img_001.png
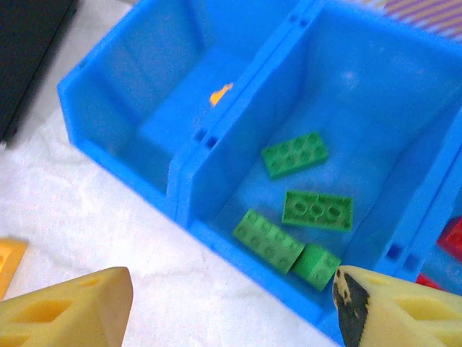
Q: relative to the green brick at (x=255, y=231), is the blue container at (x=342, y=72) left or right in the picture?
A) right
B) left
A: A)
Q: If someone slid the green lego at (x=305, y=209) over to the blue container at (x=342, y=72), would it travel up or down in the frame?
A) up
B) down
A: A)
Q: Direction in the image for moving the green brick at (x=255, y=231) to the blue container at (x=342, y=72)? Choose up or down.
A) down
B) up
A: B)
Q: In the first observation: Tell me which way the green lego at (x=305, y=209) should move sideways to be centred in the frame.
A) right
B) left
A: B)
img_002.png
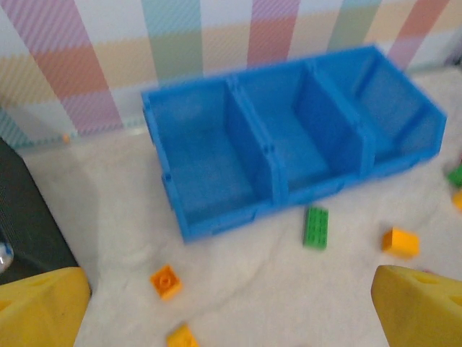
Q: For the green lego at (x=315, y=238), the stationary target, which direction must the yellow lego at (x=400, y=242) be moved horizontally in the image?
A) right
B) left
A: B)
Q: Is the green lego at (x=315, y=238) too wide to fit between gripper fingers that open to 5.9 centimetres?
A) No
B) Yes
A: A)
